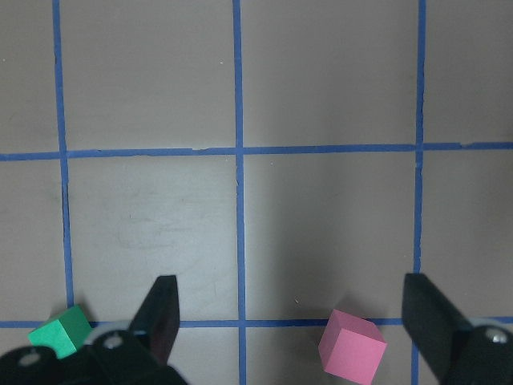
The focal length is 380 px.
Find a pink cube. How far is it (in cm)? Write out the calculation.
Pixel: (353, 345)
Edge pixels: (322, 337), (380, 358)
Size in pixels = √((380 - 322)² + (358 - 337)²) = 62 px
True size ≈ 7.7 cm
Distance from the camera = focal length × true size / size in pixels = 380 × 7.7 / 62 = 47.2 cm
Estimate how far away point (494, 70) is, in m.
0.490
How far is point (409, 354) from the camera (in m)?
0.523
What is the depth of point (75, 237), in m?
0.516
